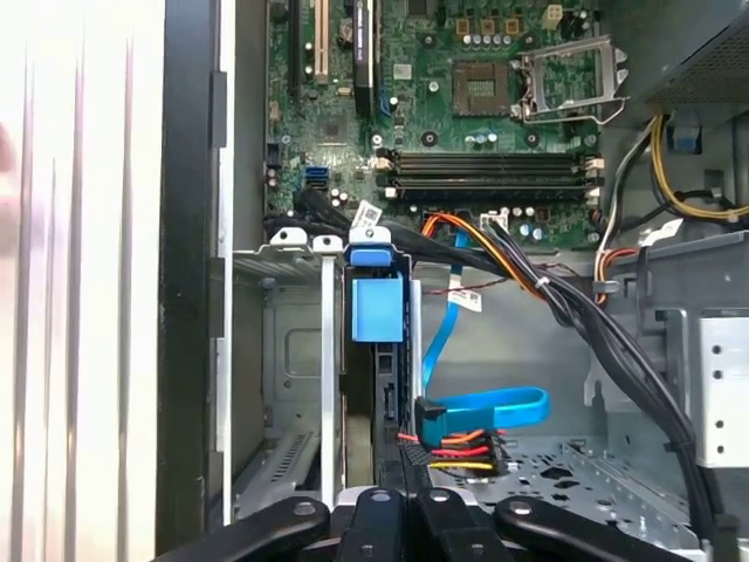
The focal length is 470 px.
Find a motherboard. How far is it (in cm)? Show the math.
Position in the image: (396, 96)
Edge pixels: (268, 125), (597, 125)
Span in pixels = 597 - 268 = 329 px
Physical span ≈ 24.1 cm
Depth = focal length · physical span / span in pixels = 470 · 24.1 / 329 = 34.4 cm
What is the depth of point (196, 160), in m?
0.180
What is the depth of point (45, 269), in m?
0.354
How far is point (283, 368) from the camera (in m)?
0.346
